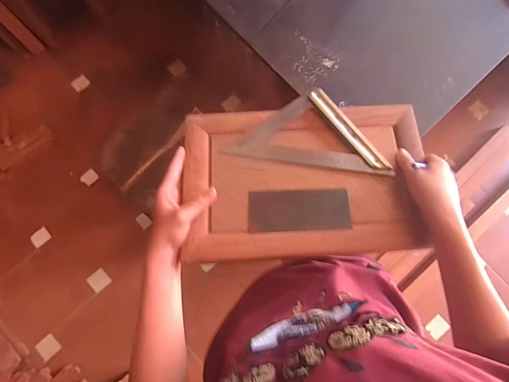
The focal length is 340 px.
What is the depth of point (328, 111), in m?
0.513
